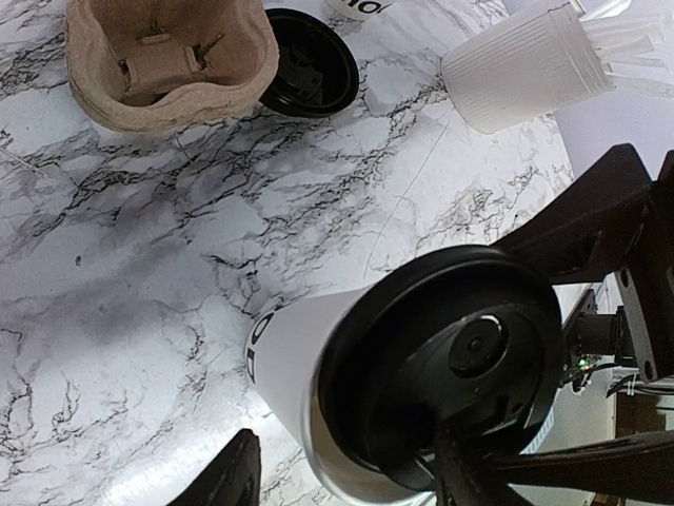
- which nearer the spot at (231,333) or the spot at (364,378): spot at (364,378)
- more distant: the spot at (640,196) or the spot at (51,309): spot at (51,309)
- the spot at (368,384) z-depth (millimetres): 87
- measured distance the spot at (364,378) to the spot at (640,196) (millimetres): 99
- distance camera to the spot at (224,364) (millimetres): 188
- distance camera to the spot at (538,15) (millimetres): 225
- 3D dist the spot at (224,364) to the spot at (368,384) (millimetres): 127
